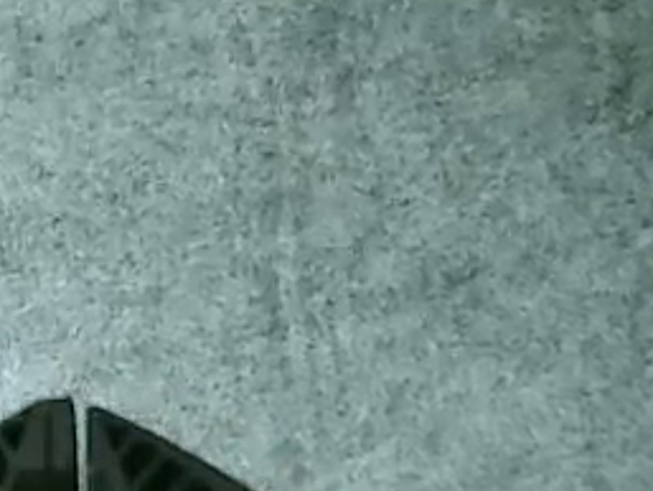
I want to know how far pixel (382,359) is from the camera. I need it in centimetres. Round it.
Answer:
27 cm
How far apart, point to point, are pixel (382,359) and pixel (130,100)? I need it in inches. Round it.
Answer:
3 in
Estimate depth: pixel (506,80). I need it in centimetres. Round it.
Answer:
26 cm
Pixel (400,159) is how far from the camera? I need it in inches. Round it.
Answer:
11 in
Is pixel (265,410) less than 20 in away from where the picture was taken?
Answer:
Yes
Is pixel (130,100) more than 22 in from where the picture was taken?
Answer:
No
